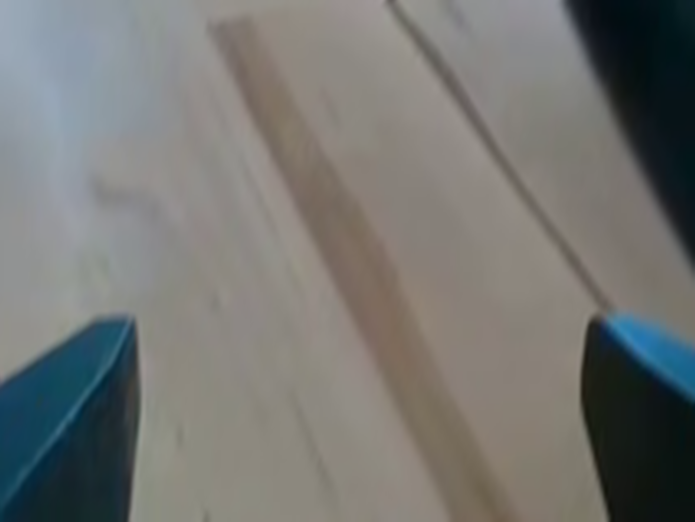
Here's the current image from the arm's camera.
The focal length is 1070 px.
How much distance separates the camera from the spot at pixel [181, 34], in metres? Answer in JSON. {"value_m": 0.248}
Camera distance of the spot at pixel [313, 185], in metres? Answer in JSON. {"value_m": 0.217}
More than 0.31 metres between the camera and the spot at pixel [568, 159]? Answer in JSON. {"value": false}
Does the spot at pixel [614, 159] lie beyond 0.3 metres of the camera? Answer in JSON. {"value": false}
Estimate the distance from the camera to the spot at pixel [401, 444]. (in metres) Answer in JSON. {"value_m": 0.178}
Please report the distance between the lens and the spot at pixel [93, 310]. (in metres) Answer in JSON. {"value_m": 0.192}
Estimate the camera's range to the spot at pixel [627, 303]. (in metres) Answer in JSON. {"value_m": 0.202}
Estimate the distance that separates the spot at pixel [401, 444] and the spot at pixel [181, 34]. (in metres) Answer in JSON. {"value_m": 0.118}
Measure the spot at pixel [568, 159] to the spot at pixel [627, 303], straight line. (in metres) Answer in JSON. {"value_m": 0.039}
